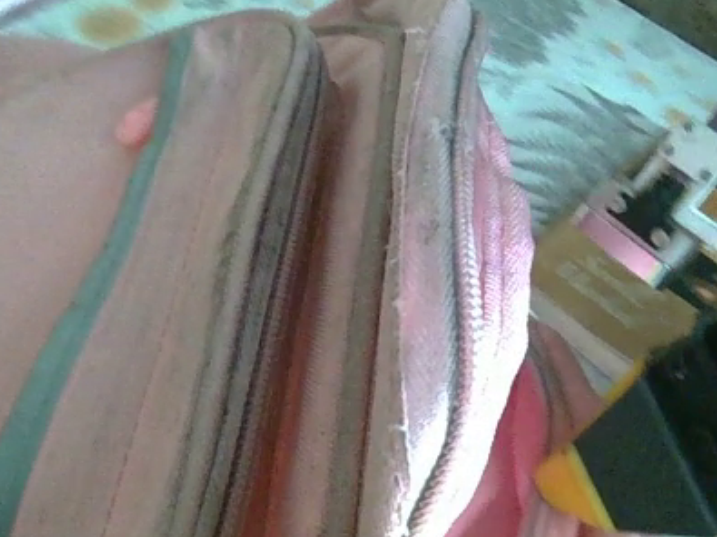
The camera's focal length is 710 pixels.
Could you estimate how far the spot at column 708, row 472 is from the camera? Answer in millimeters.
227
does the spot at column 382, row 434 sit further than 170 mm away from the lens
no
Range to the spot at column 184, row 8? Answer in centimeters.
50.5
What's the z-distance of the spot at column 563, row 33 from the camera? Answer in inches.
22.0
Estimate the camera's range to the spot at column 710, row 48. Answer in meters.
0.636
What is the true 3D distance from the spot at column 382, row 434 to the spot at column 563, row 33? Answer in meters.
0.531
